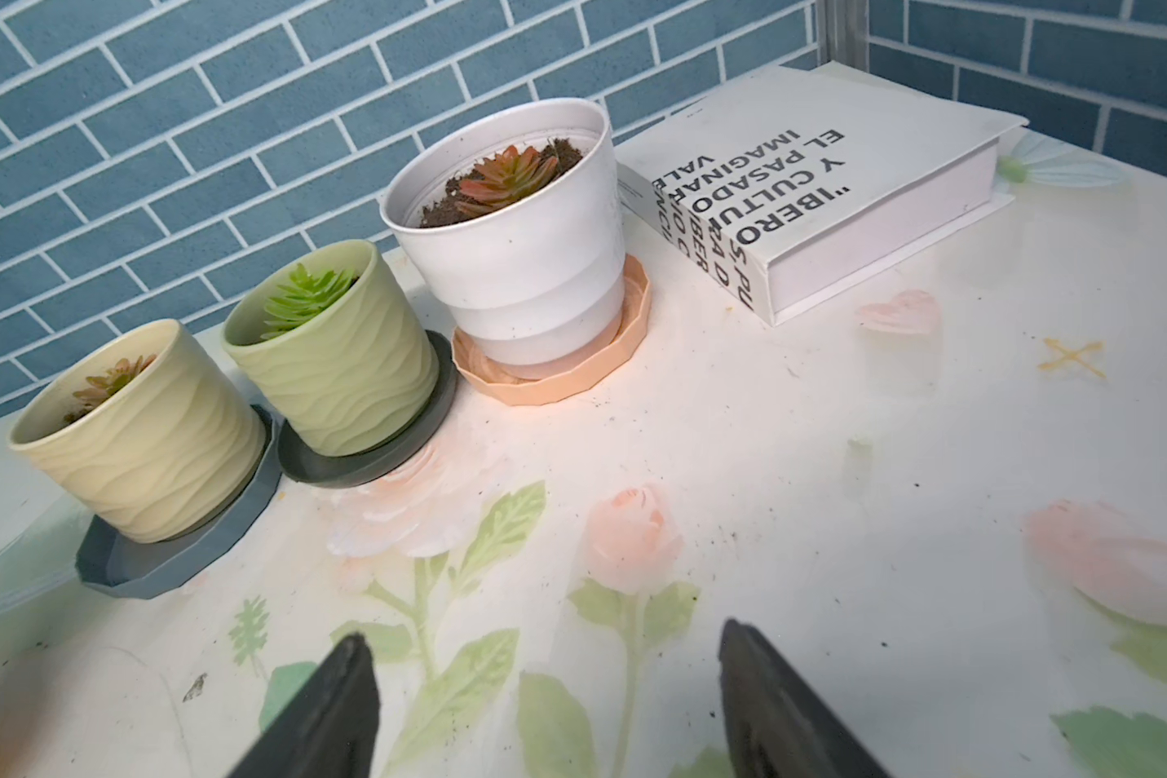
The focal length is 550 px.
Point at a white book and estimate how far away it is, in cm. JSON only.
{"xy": [806, 174], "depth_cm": 33.9}
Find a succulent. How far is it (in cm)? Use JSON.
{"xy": [311, 290], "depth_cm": 33.9}
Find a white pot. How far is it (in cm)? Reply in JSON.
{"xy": [523, 270], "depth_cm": 27.8}
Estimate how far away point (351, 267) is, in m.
0.355
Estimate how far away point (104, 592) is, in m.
0.336
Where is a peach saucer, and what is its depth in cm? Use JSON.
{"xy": [490, 378], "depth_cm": 36.3}
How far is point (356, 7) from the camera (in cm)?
50.9
